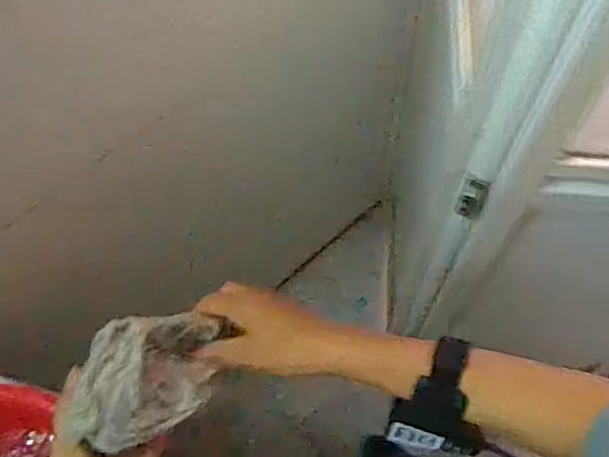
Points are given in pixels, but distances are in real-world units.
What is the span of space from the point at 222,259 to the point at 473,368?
0.948m

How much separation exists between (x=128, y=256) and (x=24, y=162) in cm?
27.5

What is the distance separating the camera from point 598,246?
4.125 feet

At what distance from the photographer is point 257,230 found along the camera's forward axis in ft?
4.505

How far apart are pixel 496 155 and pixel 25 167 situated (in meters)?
0.660

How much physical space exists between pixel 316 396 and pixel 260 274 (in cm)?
31.8

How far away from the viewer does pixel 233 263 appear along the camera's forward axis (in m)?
1.345

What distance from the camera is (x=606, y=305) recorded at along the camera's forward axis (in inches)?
50.44

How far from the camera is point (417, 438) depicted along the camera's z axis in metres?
0.455

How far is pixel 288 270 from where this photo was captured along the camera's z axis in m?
1.535

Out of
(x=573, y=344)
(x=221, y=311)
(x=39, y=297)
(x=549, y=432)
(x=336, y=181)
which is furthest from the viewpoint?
(x=336, y=181)

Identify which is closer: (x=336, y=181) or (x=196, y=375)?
(x=196, y=375)

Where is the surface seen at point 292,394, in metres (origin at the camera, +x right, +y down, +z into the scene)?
(-0.028, 0.392, 1.430)

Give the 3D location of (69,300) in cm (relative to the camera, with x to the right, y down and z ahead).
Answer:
(-38.5, 11.9, 100.9)

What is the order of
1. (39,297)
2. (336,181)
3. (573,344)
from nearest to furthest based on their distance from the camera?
(39,297)
(573,344)
(336,181)

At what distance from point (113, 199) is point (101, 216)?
3.4 centimetres

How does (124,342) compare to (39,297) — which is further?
(39,297)

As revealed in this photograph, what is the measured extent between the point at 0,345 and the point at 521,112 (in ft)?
2.656

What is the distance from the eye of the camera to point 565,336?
1349 mm

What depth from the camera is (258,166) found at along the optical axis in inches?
50.61

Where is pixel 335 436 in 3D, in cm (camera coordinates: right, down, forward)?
(7.3, 48.9, 142.2)

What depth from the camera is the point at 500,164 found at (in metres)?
0.579
